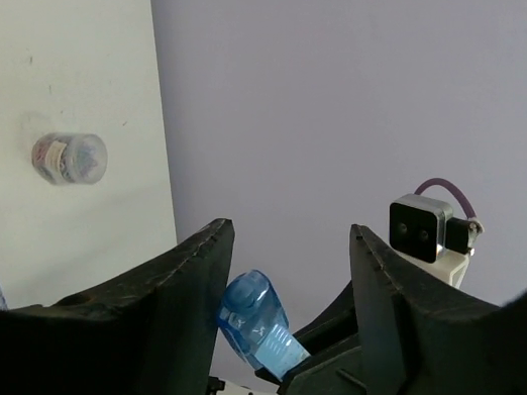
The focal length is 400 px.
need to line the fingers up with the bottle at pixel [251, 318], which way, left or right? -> left
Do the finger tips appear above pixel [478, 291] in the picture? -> yes
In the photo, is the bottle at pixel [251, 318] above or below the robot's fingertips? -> below
